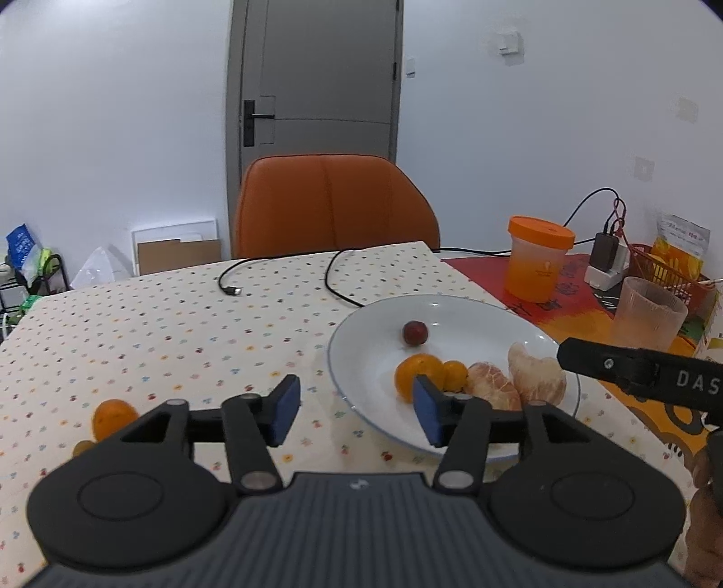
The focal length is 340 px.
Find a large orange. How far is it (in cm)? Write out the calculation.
Pixel: (423, 364)
Edges: (395, 386), (442, 365)
Apparent span = sqrt((442 - 395)^2 + (386 - 365)^2) = 51 px
Actual span: about 3.8 cm
Distance = focal length * actual span / apparent span = 340 * 3.8 / 51 = 25.3 cm
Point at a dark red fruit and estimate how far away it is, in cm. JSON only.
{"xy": [415, 334], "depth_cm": 30.0}
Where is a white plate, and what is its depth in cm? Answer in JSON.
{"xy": [470, 331], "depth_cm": 31.8}
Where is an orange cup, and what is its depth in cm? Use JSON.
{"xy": [541, 244], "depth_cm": 38.7}
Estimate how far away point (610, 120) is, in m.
0.564
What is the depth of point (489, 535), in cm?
4.3
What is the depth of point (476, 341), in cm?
31.2
